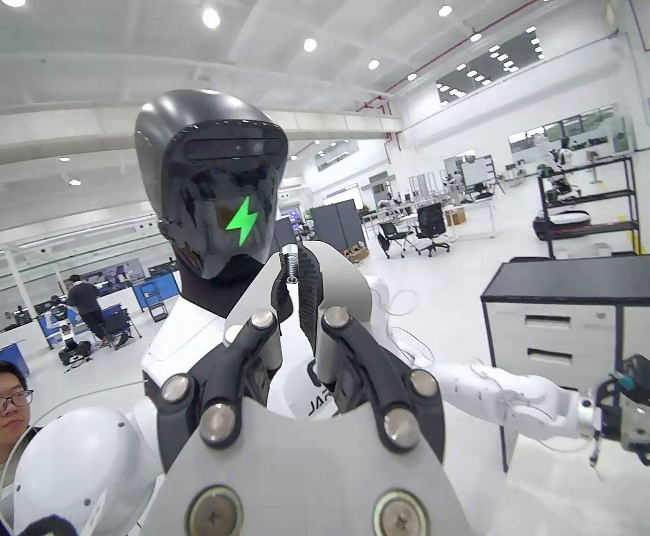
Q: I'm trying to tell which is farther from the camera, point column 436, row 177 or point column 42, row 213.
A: Of point column 436, row 177 and point column 42, row 213, the one with the larger depth is point column 436, row 177.
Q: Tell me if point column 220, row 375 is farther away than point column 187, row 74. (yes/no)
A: No.
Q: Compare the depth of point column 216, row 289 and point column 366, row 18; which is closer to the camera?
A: Checking point column 216, row 289 against point column 366, row 18, the one with less depth is point column 216, row 289.
